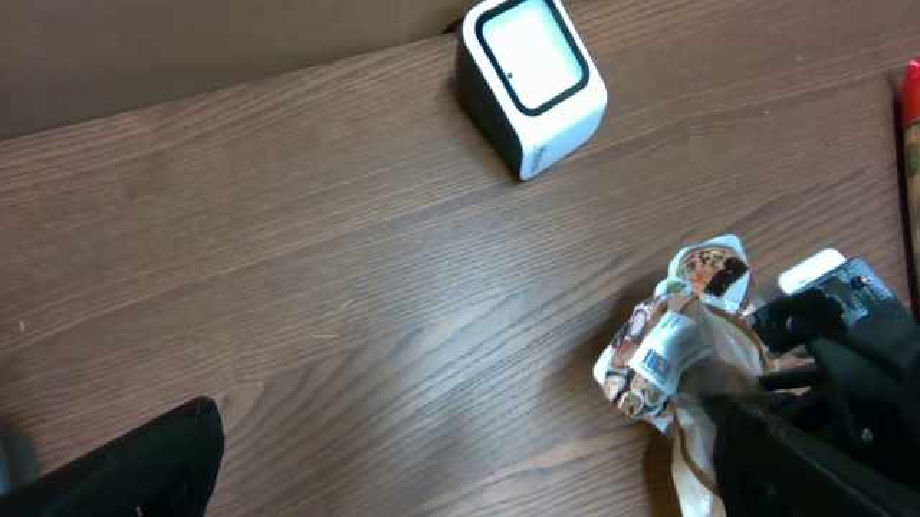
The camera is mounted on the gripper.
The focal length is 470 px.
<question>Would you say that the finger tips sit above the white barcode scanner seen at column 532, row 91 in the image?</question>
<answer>No.</answer>
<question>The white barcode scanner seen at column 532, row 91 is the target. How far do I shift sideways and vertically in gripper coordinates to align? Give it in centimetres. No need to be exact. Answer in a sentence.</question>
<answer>The alignment correction needed for the white barcode scanner seen at column 532, row 91 in the tool frame is 5 cm to the right and 3 cm up.</answer>
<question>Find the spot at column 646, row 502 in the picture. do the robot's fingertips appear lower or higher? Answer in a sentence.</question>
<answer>The robot's fingertips are higher in the picture.</answer>
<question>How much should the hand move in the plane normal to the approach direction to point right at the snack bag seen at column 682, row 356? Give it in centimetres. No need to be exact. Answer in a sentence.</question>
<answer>To center the snack bag seen at column 682, row 356 on the tool axis, the gripper moves 14 cm to the right and 11 cm down.</answer>
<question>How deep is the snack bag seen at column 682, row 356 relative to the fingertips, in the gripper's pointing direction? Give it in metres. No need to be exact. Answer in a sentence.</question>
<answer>Counting only the direction the gripper points, the snack bag seen at column 682, row 356 is ahead of the jaw tips by 0.16 m.</answer>
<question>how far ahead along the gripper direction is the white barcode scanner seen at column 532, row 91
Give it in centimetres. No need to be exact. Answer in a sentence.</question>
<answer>Along where the gripper points, the separation between its tips and the white barcode scanner seen at column 532, row 91 is 30 cm.</answer>
